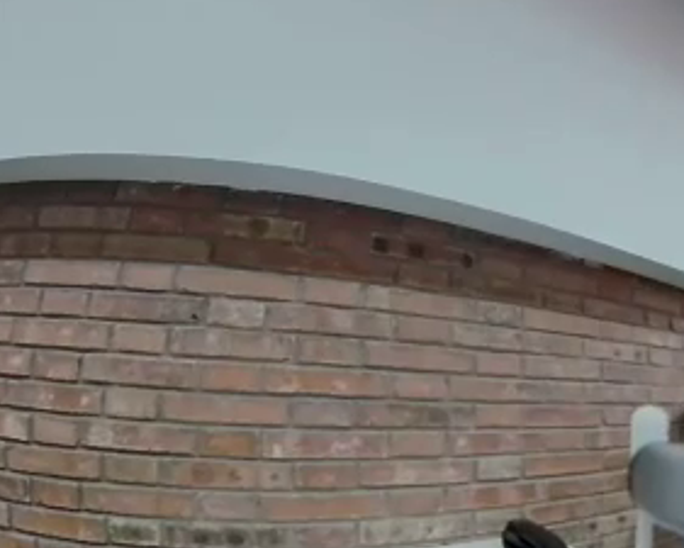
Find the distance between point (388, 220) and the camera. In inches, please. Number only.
30.7
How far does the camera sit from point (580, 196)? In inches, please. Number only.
27.5
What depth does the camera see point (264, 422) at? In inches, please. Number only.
25.3
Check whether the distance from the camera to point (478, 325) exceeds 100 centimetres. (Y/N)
N
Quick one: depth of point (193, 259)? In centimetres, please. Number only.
73.2
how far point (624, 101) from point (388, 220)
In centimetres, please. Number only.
77.9
